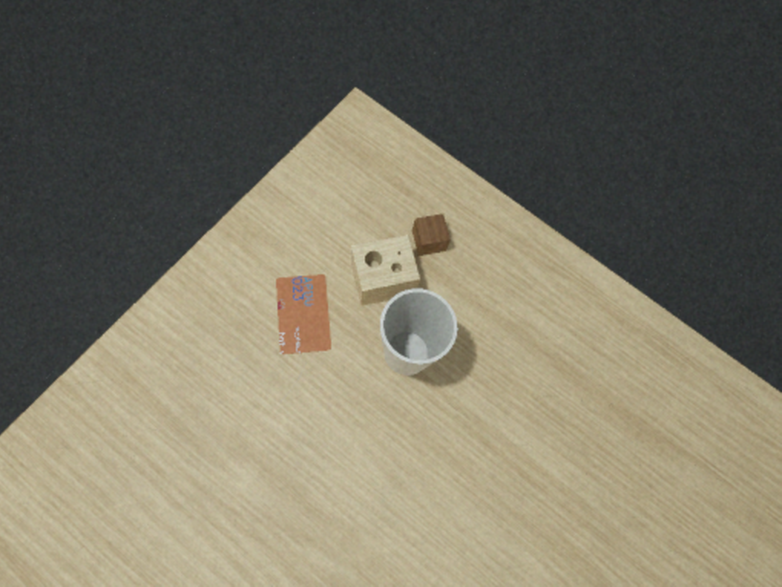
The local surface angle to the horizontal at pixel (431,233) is 1 degree.
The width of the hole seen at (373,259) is 1.9 centimetres.
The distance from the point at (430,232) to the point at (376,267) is 7.9 centimetres.
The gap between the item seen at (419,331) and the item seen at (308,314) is 5.6 centimetres.
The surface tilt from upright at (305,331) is 90 degrees.
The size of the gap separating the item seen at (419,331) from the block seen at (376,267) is 3.2 centimetres.
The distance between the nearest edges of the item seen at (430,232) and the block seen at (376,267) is 1.5 centimetres.
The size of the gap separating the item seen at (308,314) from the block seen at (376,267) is 3.1 centimetres.
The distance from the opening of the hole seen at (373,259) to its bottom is 2.8 centimetres.
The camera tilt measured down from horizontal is 71 degrees.
